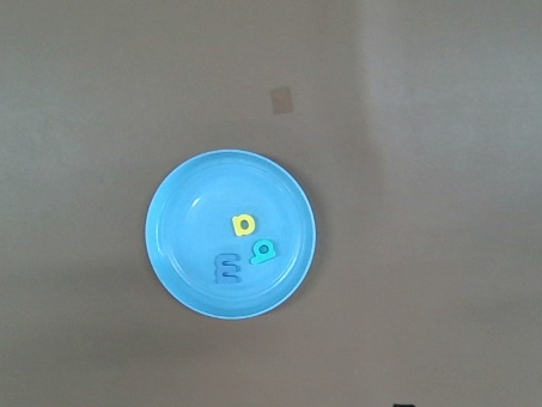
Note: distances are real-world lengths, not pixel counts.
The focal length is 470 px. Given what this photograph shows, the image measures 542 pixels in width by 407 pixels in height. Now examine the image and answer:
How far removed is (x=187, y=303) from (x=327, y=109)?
0.924 feet

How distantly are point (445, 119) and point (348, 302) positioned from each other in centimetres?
24.5

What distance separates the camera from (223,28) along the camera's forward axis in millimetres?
551

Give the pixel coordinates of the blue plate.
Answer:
(172, 194)

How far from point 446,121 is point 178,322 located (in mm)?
404

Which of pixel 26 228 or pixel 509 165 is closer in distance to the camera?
pixel 509 165

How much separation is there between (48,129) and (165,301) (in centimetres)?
24.9

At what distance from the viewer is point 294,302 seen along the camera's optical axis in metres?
0.563

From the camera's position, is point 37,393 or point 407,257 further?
point 37,393

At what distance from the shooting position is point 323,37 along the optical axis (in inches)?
21.45

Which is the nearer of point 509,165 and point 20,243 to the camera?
point 509,165

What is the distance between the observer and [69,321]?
581 millimetres

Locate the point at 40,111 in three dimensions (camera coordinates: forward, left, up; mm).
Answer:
(568, 275, 108)

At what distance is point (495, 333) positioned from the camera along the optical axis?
55.2 centimetres

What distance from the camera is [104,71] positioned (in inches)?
22.09

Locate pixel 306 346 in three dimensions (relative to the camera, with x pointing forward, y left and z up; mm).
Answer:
(566, -45, -179)

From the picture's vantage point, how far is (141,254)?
0.571 metres

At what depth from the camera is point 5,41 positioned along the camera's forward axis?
0.565m
